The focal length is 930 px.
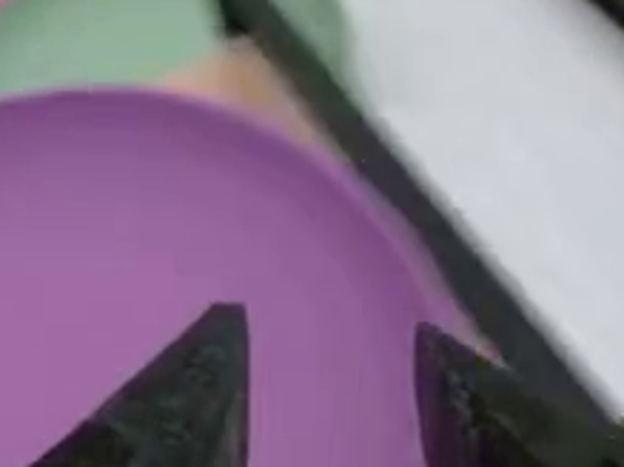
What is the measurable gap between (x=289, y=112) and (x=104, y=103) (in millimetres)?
55

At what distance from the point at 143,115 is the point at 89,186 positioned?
0.03 metres

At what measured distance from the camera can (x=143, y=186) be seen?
9.36 inches

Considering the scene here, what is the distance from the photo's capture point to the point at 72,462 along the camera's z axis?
0.07m

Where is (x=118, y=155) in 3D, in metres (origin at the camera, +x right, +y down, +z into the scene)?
(-0.050, -0.020, 0.234)

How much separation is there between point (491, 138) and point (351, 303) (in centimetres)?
22.2

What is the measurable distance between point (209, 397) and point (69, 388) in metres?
0.16

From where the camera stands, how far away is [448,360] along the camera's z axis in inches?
3.66

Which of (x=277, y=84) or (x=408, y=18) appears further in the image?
(x=408, y=18)

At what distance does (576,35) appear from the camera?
0.44 metres

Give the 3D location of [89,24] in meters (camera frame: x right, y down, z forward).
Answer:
(-0.114, -0.107, 0.456)

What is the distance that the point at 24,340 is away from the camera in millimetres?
232

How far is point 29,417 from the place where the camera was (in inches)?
8.78

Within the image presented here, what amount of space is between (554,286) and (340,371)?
191 millimetres

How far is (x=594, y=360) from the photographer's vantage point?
0.37 meters

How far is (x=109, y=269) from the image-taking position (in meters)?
0.24

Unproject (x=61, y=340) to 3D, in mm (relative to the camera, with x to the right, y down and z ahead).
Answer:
(-64, 27, 231)

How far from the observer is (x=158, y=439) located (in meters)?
0.07

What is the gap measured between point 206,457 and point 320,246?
0.503 feet
